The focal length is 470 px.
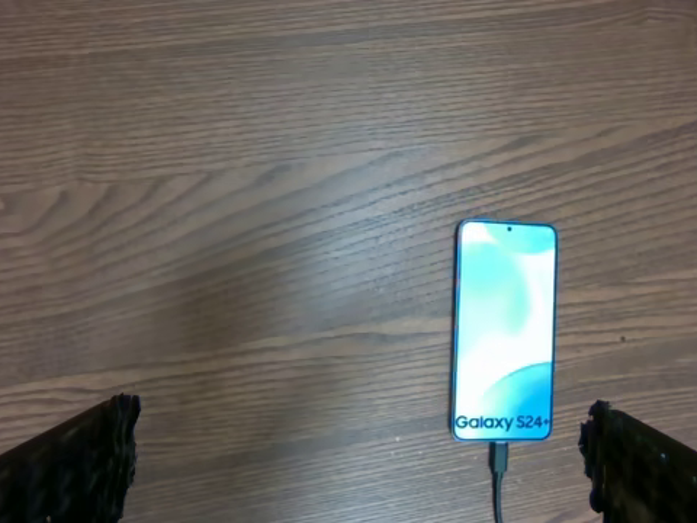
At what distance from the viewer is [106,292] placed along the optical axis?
0.317m

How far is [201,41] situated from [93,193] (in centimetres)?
12.7

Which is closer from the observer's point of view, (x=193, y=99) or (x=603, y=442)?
(x=603, y=442)

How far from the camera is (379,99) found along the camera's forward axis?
1.112ft

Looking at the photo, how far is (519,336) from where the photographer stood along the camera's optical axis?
13.17 inches

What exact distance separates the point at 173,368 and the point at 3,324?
11.0 centimetres

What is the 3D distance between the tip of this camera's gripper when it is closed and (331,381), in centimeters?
24.0

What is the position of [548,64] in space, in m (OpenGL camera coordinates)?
(0.153, 0.150, -0.353)

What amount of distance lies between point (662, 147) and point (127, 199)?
0.400 m

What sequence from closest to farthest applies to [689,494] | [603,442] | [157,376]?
[689,494] → [603,442] → [157,376]

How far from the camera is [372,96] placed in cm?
33.9

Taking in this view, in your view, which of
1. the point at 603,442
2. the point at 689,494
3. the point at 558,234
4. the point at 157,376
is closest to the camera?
the point at 689,494

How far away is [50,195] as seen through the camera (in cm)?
31.6

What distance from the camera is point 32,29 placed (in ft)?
1.045

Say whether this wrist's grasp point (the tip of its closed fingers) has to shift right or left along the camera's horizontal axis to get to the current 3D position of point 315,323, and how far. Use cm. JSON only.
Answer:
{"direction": "left", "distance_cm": 2.5}

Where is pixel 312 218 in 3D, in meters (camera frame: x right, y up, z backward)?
(-0.024, 0.030, -0.331)

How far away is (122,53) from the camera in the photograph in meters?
0.323

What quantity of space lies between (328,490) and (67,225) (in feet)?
0.819

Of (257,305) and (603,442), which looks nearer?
(603,442)

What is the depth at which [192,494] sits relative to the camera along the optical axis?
1.044ft

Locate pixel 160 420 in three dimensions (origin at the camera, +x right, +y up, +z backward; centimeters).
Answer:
(-12.5, -10.6, -31.8)

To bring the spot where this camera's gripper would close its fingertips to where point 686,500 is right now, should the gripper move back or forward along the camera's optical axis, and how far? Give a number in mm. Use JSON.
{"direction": "back", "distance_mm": 27}

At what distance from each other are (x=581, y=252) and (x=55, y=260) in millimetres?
370

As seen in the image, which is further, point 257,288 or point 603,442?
point 257,288

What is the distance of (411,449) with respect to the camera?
333 millimetres

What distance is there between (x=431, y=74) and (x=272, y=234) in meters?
0.165

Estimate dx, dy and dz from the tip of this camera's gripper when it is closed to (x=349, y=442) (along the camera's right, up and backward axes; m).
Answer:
(-0.002, -0.092, -0.234)
